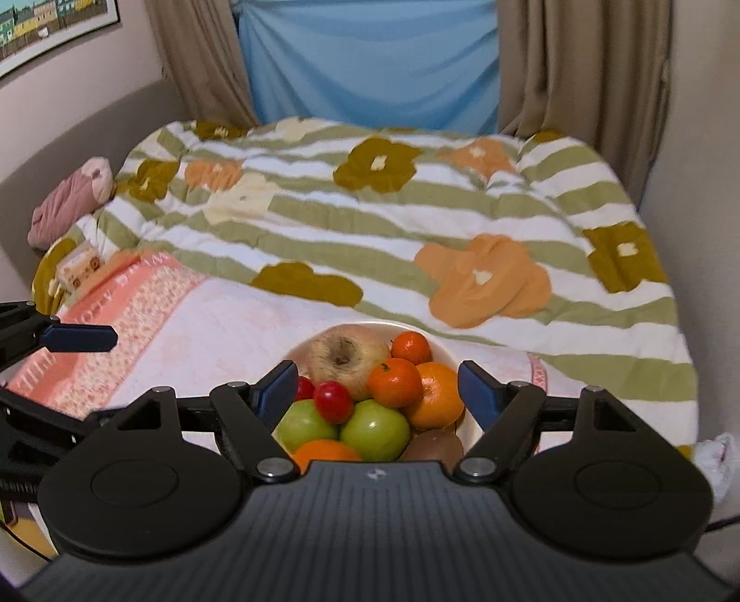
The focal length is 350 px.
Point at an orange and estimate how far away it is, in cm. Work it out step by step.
Position in the image: (410, 346)
Opposite edges: (393, 340), (431, 353)
Size in the image = sqrt((431 - 393)^2 + (353 - 340)^2) = 40 px
Physical size: about 3.6 cm
Depth = focal length * physical size / size in the image = 350 * 3.6 / 40 = 31.5 cm
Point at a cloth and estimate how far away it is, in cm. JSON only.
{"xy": [196, 38], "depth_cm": 110.5}
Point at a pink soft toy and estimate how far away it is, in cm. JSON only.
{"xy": [88, 189], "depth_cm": 82.7}
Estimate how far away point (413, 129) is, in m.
1.210
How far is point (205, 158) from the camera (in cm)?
110.9
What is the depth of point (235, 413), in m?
0.077
